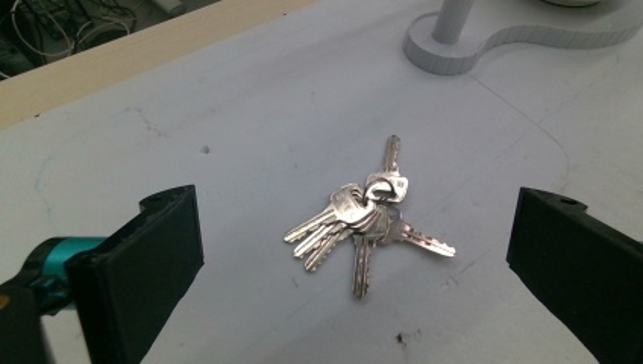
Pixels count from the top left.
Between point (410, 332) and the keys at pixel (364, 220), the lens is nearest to point (410, 332).
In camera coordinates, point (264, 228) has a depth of 18.4 centimetres.
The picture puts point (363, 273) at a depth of 17.0 centimetres.
